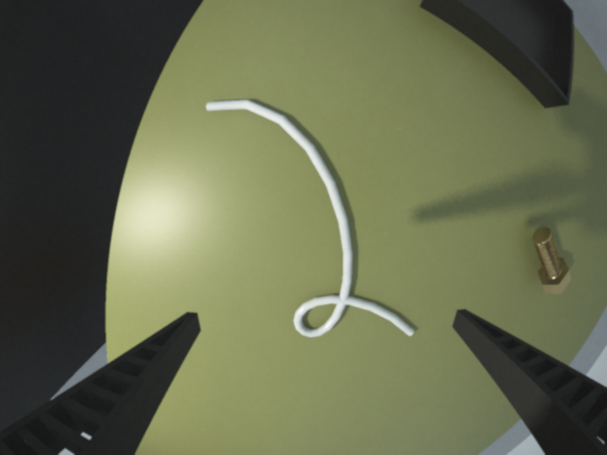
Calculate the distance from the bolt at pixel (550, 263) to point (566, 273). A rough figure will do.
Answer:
1 in
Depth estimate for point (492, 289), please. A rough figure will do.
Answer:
7 in
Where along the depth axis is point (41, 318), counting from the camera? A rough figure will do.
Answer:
15 in
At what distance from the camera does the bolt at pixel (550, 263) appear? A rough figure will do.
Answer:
6 in
